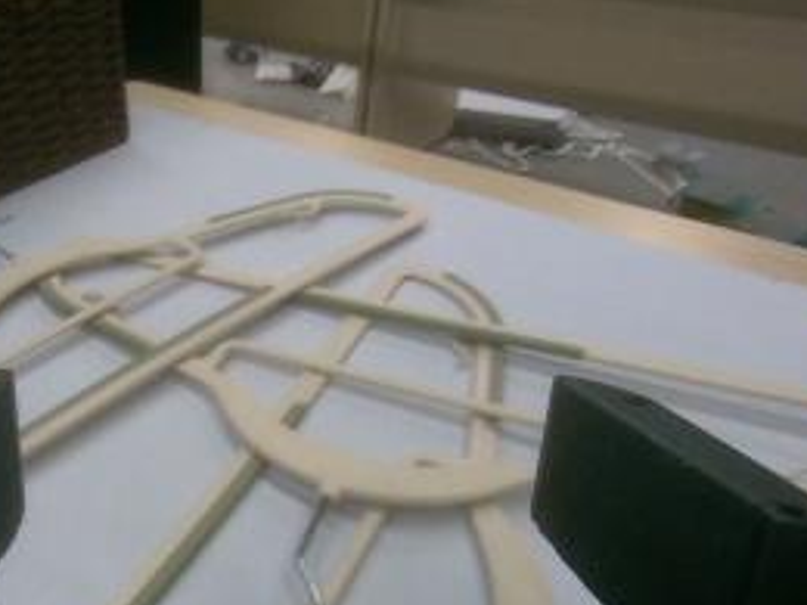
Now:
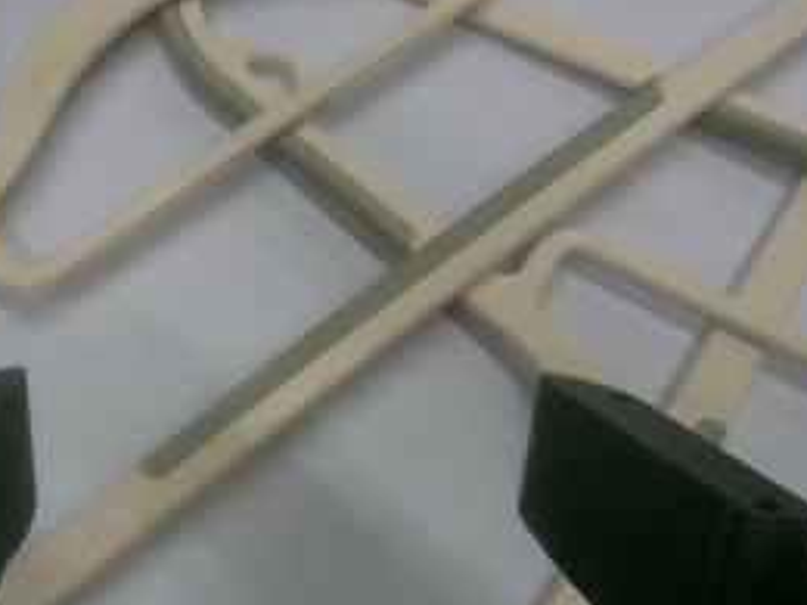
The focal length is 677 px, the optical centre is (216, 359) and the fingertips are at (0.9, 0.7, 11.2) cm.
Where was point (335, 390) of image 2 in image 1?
[108, 408]
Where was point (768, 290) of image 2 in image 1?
[331, 355]
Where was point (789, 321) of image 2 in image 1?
[342, 366]
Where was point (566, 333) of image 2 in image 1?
[234, 383]
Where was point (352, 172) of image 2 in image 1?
[127, 329]
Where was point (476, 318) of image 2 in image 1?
[183, 376]
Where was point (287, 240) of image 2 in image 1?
[92, 358]
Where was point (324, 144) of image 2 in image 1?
[114, 321]
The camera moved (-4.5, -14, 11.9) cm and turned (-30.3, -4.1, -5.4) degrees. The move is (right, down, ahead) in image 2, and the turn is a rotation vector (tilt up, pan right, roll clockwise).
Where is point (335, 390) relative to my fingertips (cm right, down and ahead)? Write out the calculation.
In image 1: (108, 408)
Lens distortion: small
Corrected for the turn = (108, 408) rotated by (30.3, 4.1, 5.4) degrees = (163, 18)
Disparity in y = 18 - 390 = -372 px
Pixels from centre = 18 - 359 = -341 px
Depth = (focal length * move down - pixels from centre * move ahead) / disparity = (677 * (-14) - (-341) * 11.9) / (-372) = (-9478 - (-4057.9)) / (-372) = -5420.1 / (-372) = 14.6 cm
Right of the camera = (x - centre x) * depth / focal length = (335 - 216) * 14.6 / 677 = 2.6 cm
Down from the camera = (y - centre y) * depth / focal length = (390 - 359) * 14.6 / 677 = 0.7 cm
Offset = (right, down, depth) - fingertips = (2.6, 0.7, 14.6) - (0.9, 0.7, 11.2) = (1.7, 0.0, 3.4) cm
Between the fingers? no
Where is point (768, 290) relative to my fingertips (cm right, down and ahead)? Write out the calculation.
In image 1: (331, 355)
Lens distortion: small
Corrected for the turn = (331, 355) rotated by (30.3, 4.1, 5.4) degrees = (424, -28)
Disparity in x = 424 - 768 = -344 px
Pixels from centre = 424 - 216 = 208 px
Depth = (focal length * move right - pixels from centre * move ahead) / disparity = (677 * (-4.5) - 208 * 11.9) / (-344) = (-3046.5 - 2475.2) / (-344) = -5521.7 / (-344) = 16.1 cm
Right of the camera: about 13.3 cm
Down from the camera: about -1.7 cm
Offset = (right, down, depth) - fingertips = (13.3, -1.7, 16.1) - (0.9, 0.7, 11.2) = (12.4, -2.4, 4.9) cm
Between the fingers? no
